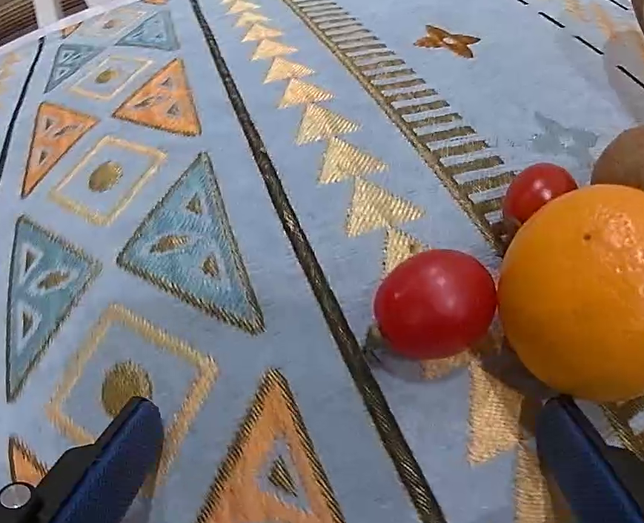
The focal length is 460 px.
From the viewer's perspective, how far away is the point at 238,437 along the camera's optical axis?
0.11 metres

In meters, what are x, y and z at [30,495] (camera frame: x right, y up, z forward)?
(-0.056, -0.043, 0.065)

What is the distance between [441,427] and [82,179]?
0.17m

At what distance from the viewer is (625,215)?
0.09 m

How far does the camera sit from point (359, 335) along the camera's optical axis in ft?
0.42

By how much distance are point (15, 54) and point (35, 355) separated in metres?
0.31

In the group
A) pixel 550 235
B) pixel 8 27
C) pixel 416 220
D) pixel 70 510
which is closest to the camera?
pixel 70 510

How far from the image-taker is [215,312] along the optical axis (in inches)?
5.35

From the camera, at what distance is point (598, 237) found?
0.09 m

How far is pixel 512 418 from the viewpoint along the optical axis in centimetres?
11.0

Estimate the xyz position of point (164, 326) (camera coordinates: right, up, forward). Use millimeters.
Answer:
(-49, -20, 134)

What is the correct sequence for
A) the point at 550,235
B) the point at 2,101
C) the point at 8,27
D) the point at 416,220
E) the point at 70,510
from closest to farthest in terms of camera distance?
the point at 70,510 < the point at 550,235 < the point at 416,220 < the point at 2,101 < the point at 8,27

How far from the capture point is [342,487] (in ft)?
0.34

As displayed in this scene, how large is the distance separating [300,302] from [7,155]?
18.8 cm

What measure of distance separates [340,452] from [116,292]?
0.293ft

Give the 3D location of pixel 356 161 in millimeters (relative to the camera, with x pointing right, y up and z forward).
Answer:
(13, 38, 173)

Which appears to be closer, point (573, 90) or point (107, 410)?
point (107, 410)

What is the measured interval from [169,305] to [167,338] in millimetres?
12

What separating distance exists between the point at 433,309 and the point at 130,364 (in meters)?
0.09

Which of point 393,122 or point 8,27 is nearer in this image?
point 393,122

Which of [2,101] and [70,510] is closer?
[70,510]

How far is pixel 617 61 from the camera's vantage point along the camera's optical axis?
0.764 ft

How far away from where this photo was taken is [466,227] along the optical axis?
0.15 m
